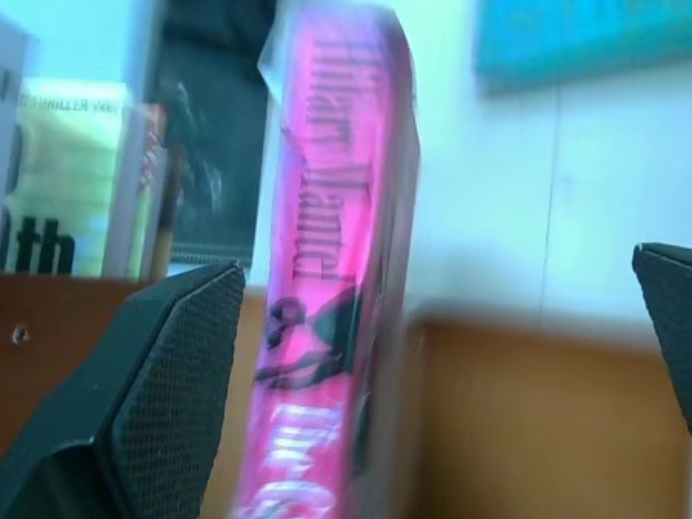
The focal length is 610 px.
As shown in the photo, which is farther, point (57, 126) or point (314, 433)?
point (57, 126)

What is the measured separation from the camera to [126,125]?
0.293m

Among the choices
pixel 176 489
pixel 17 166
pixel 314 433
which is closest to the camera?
pixel 176 489

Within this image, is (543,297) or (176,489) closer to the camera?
(176,489)

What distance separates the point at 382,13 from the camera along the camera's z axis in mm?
152

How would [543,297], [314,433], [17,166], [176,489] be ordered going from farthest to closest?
1. [543,297]
2. [17,166]
3. [314,433]
4. [176,489]

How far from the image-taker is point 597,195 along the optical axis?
13.26 inches

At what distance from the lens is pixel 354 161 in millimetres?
147

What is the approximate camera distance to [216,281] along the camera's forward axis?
9.5cm

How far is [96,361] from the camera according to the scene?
7.2 cm

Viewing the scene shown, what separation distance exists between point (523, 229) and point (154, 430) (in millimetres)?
334

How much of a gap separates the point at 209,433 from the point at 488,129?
363 mm

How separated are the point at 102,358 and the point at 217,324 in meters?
0.025

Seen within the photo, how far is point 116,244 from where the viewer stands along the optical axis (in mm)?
306

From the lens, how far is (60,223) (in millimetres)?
287

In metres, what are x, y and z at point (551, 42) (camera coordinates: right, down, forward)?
(0.130, -0.138, 0.369)

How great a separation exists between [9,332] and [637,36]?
332 mm

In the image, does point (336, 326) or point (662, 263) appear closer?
point (662, 263)

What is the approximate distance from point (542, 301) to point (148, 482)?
317mm

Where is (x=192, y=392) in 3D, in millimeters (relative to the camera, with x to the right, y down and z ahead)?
(-21, 18, 84)

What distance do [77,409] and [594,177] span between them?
0.330 meters

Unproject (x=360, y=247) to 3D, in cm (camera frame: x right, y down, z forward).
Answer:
(0.4, -0.3, 14.7)

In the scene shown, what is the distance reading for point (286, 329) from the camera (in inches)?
5.81
